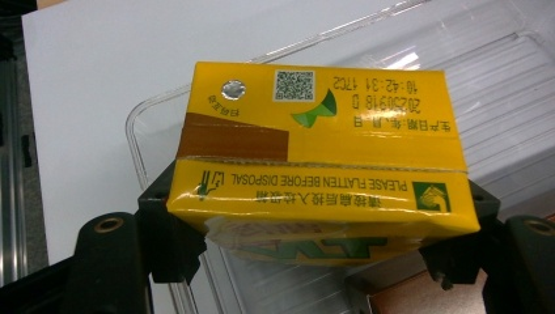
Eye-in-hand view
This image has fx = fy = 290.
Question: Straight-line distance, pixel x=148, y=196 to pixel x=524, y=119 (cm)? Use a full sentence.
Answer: Between pixel x=148, y=196 and pixel x=524, y=119, the distance is 22.4 cm.

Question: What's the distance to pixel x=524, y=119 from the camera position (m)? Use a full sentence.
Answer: Pixel x=524, y=119 has a depth from the camera of 0.182 m.

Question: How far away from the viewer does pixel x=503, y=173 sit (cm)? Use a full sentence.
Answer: Relative to the camera, pixel x=503, y=173 sits at a depth of 17.3 cm.

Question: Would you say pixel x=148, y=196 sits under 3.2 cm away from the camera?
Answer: no

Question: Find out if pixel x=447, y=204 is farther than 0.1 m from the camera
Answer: no

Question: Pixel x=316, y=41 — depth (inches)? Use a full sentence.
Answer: The range from the camera to pixel x=316, y=41 is 8.4 in.

